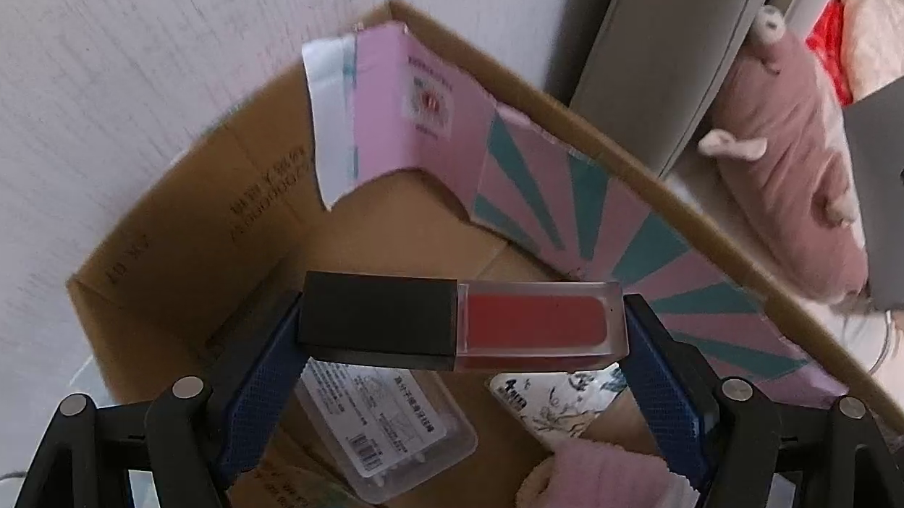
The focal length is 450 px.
Tell me the distance from the viewpoint to the cardboard box.
A: 31.7 cm B: 57.4 cm C: 17.5 cm D: 9.7 cm
Answer: C: 17.5 cm
The lip gloss tube at [353, 318] width?
Answer: 2.1 cm
Is the lip gloss tube at [353, 318] nearer the camera than the pink plush toy, or is it the reverse?
A: the lip gloss tube B: the pink plush toy
Answer: A: the lip gloss tube
